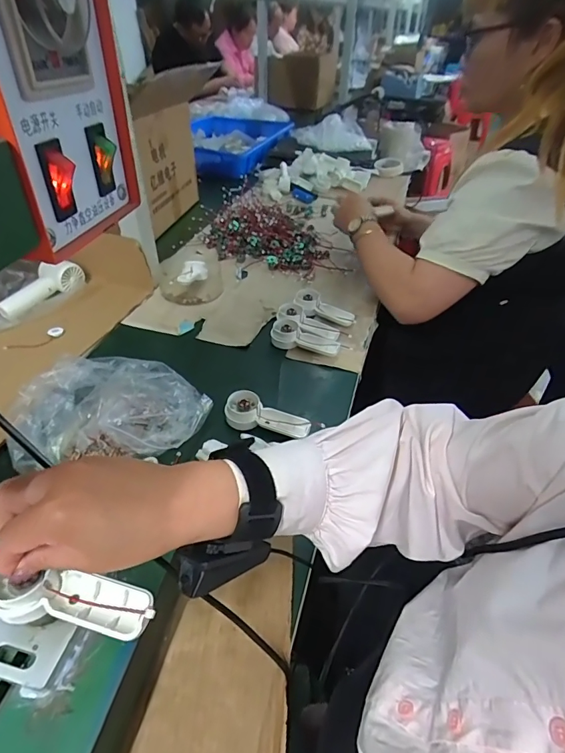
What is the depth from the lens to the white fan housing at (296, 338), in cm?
65.2
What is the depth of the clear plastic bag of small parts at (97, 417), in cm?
51.1
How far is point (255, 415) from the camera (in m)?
0.523
